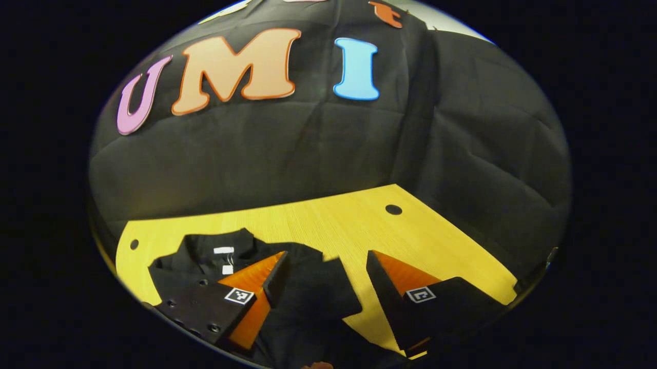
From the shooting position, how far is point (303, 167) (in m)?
0.467

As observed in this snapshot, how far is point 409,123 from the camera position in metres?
0.543

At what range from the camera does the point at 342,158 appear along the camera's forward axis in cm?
50.0

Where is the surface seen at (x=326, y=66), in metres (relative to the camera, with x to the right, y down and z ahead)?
(-0.004, -0.388, 0.342)

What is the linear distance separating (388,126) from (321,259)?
511mm

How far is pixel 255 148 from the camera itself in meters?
0.389

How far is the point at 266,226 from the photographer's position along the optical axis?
374 mm

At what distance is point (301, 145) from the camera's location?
43.3 cm

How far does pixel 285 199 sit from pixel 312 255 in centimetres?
24.6

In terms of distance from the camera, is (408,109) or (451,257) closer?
(451,257)

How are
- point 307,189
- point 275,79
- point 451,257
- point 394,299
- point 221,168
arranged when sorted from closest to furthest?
point 394,299, point 451,257, point 275,79, point 221,168, point 307,189

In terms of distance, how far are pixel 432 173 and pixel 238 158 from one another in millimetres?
747

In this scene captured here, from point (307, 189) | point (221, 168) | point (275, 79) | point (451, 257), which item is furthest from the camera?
point (307, 189)

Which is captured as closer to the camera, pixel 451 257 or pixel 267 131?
pixel 451 257

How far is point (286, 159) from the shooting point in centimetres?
43.6

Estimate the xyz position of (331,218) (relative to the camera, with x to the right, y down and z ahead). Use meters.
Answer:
(0.008, 0.096, 0.423)

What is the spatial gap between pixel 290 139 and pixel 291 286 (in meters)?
0.390

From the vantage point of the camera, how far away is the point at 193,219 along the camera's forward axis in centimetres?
35.1

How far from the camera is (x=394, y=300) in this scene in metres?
0.068

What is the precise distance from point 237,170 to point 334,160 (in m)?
0.288

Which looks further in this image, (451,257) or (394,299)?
(451,257)

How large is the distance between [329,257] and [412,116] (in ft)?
2.066

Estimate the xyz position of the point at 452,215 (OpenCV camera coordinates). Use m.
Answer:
(0.555, 0.148, 0.557)
